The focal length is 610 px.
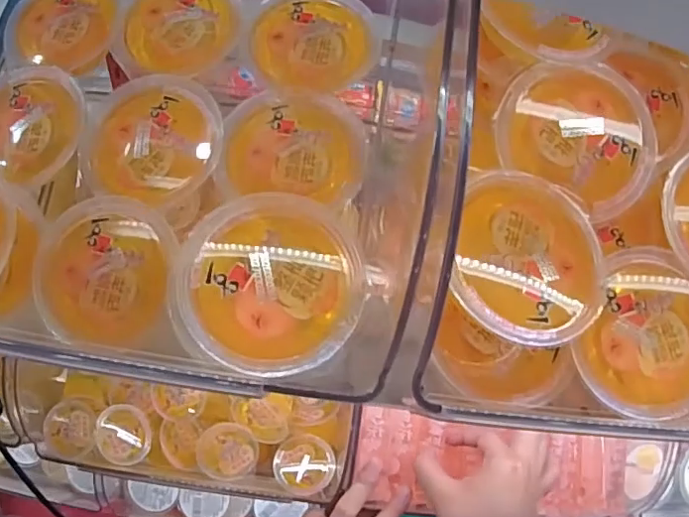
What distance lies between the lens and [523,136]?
0.250 metres

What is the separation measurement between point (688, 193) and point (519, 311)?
4.15 inches

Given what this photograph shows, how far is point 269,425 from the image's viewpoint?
43.6cm

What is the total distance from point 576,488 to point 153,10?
1.524ft

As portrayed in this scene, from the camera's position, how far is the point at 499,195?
0.235 meters

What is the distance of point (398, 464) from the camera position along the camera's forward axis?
43.4cm

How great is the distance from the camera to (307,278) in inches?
9.27

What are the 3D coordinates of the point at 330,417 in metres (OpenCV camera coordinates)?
(-0.012, 0.123, 0.461)

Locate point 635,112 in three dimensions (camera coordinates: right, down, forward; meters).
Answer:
(0.127, -0.068, 0.244)

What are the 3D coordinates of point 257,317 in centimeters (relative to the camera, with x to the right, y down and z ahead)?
(-3.3, 2.2, 22.8)

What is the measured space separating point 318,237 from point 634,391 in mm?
142

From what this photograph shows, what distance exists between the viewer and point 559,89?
0.807 feet

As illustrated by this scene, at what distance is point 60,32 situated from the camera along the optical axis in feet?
0.984

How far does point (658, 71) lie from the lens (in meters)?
0.274

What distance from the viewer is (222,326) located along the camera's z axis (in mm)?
226

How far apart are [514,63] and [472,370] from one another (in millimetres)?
136
